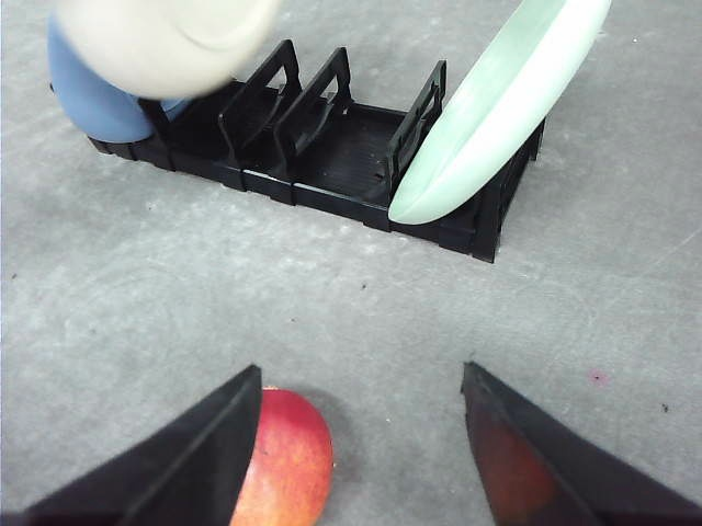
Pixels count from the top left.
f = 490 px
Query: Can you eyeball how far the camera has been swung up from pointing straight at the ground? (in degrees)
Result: 36°
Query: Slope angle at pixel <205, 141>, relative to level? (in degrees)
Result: 14°
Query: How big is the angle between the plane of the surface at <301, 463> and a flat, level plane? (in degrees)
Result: 40°
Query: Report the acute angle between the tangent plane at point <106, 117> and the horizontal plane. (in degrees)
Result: 77°
